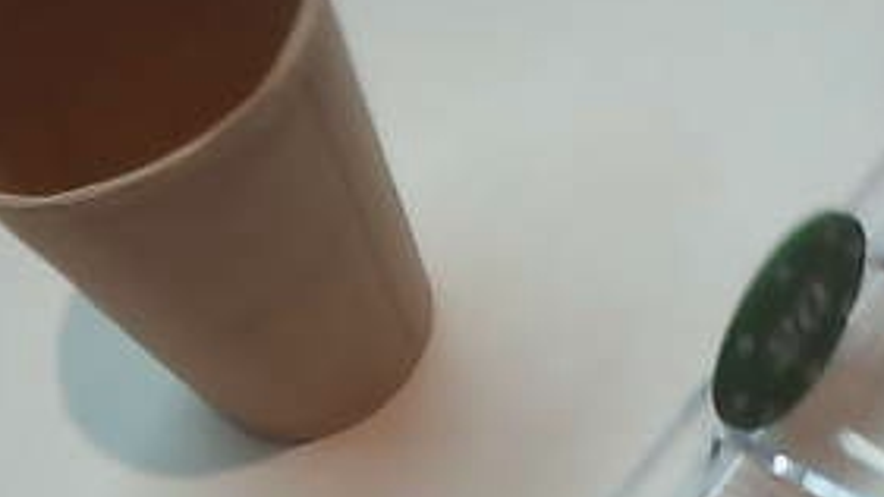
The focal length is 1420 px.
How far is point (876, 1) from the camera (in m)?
0.284
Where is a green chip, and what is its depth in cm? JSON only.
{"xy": [784, 331], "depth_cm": 22.8}
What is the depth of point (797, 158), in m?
0.272
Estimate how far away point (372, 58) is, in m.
0.327
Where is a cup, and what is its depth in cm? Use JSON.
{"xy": [127, 73], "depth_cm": 25.6}
